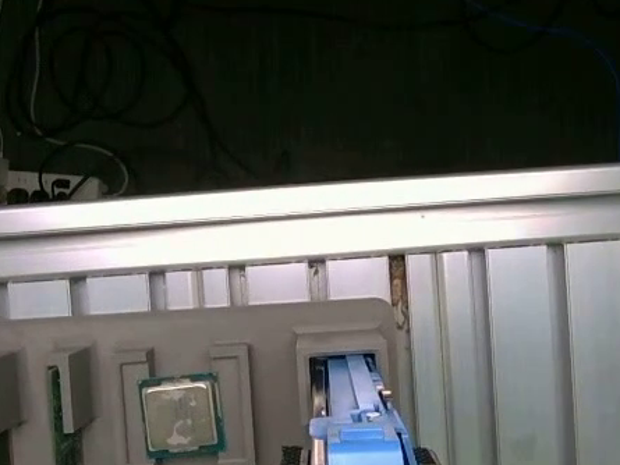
the on-screen vertical direction for getting the processor to the grey moulded holder at pixel (x=202, y=325) is up
To sit at the horizontal centre of the frame, the processor should move right.
